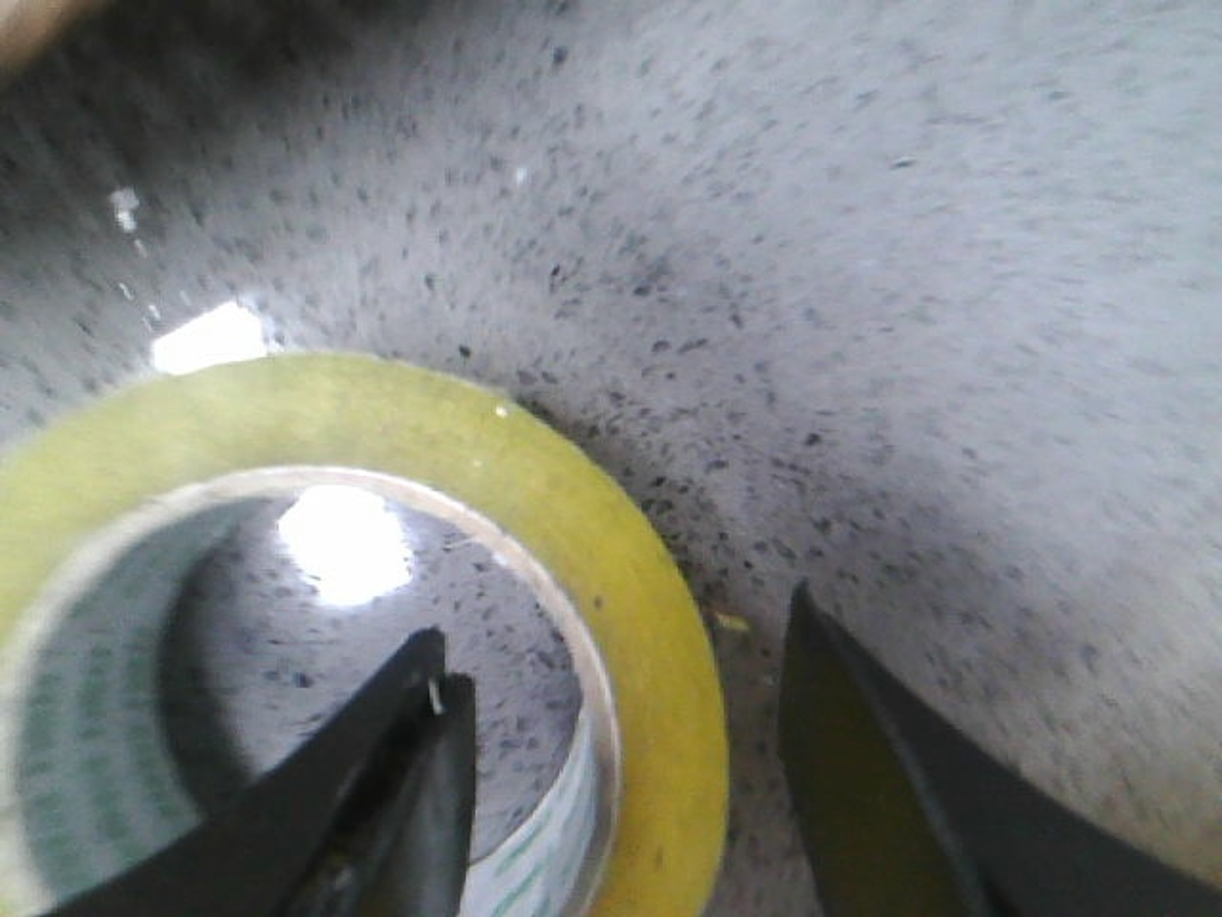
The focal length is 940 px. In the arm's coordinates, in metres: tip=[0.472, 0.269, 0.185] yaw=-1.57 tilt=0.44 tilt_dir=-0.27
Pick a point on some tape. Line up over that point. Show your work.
Tape: at (396, 421)
Spot straight below the gripper: (620, 681)
Offset right in the picture ≈ -0.028 m
Offset up in the picture ≈ 0.035 m
Picture right, in the arm's axes = (cos(yaw), sin(yaw)) = (cos(-1.57), sin(-1.57)) = (0.001, -1.000)
Picture up, in the arm's axes = (-sin(yaw), cos(yaw)) = (1.000, 0.001)
Move = offset right × picture right + offset up × picture up = -0.028 × (0.001, -1.000) + 0.035 × (1.000, 0.001) = (0.035, 0.028) m
New position = tip + move = (0.472, 0.269) + (0.035, 0.028) = (0.507, 0.297) m
Length of the move = √(0.035² + 0.028²) = 0.045 m
Lined up to begin with (within 0.02 m)? 0.045 ≥ 0.02, so no
